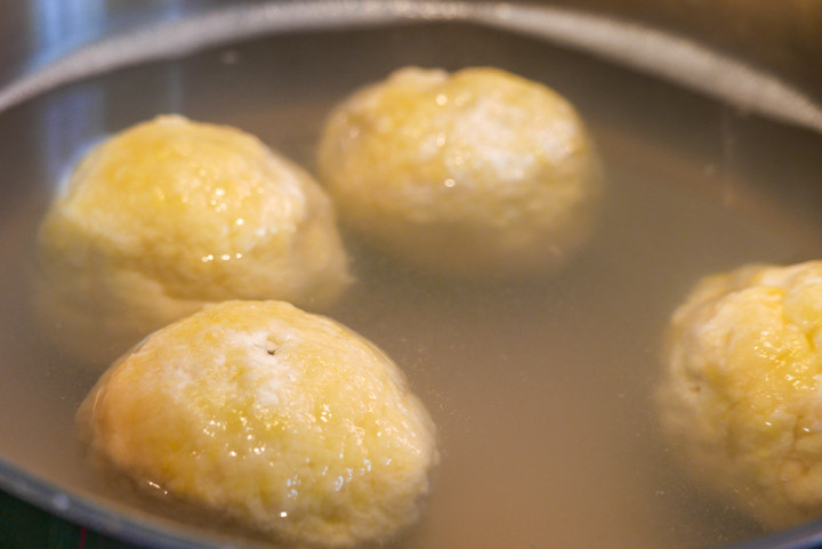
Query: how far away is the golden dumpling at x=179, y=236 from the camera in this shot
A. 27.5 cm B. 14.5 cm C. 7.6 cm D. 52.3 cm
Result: A
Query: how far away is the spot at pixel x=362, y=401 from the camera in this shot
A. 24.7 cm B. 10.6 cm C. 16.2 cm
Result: A
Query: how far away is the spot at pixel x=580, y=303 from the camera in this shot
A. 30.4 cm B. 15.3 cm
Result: A
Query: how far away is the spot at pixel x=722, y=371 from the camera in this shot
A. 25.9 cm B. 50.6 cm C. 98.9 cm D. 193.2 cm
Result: A
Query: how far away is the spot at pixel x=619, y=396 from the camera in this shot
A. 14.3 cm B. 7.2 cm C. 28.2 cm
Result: C
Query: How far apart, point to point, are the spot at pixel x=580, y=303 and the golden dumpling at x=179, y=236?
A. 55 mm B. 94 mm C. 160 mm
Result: B
